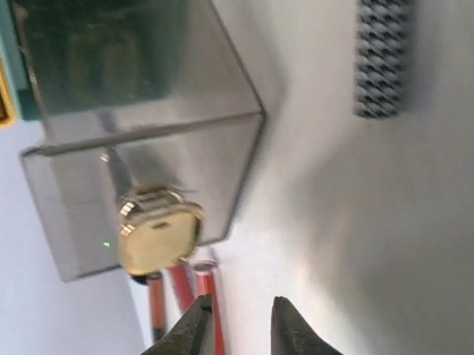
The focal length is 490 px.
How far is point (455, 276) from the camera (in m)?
0.096
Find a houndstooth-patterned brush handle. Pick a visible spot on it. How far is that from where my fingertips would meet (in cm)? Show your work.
Where the fingertips would meet: at (242, 304), depth ≈ 14.9 cm
Houndstooth-patterned brush handle: at (384, 44), depth ≈ 9.2 cm
Forward = object depth − fingertip depth = 9.2 − 14.9 = -5.7 cm
Right of the fingertips ≈ 2.8 cm
Down from the fingertips ≈ -5.6 cm
Total distance = √(forward² + right² + down²) = √((-5.7)² + 2.8² + (-5.6)²) = 8.5 cm
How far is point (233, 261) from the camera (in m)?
0.226
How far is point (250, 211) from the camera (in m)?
0.190
